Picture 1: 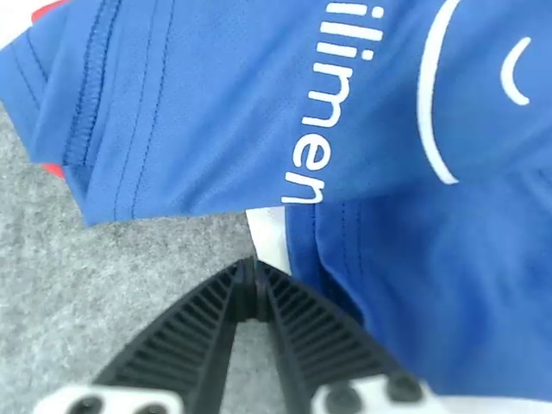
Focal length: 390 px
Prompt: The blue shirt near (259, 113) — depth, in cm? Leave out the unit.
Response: 14

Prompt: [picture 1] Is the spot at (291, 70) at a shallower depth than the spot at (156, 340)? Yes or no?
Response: no

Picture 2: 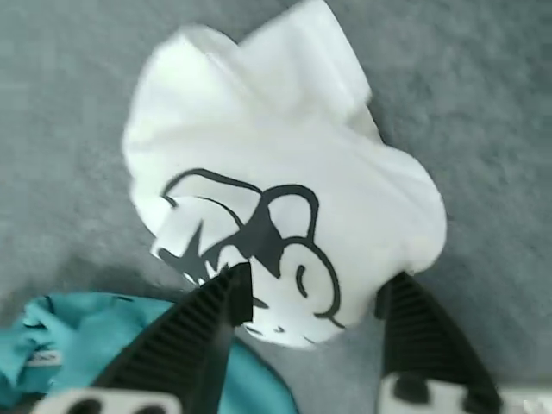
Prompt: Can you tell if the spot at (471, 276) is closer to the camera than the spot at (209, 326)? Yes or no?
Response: no

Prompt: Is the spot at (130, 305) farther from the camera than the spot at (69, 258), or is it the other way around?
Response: spot at (69, 258)

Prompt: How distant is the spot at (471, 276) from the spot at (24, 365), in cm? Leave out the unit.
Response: 28

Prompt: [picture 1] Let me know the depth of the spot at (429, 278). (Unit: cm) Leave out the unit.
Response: 14

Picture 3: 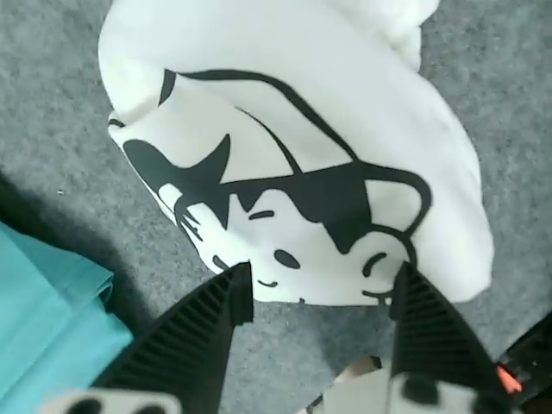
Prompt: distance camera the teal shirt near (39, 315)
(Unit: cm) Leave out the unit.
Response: 19

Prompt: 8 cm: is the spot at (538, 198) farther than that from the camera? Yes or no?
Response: yes

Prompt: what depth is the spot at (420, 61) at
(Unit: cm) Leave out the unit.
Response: 19

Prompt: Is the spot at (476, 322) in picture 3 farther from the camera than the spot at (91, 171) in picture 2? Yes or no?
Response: no

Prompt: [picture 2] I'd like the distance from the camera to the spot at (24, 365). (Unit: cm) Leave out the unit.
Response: 26

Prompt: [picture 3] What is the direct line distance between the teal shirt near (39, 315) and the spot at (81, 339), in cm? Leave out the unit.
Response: 2

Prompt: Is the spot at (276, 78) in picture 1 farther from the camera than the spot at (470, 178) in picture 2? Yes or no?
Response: no

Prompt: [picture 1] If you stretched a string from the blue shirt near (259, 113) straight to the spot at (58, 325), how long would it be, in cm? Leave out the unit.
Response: 11

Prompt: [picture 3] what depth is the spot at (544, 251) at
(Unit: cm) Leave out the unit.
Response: 21

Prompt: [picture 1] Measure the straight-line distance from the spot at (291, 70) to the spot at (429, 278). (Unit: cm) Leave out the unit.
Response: 9

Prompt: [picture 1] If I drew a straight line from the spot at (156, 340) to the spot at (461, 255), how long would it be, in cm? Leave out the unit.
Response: 11

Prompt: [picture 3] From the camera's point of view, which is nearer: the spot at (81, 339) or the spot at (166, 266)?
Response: spot at (81, 339)

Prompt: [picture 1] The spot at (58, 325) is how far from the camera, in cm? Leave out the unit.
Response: 15

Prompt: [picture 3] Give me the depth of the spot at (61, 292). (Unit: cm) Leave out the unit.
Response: 19

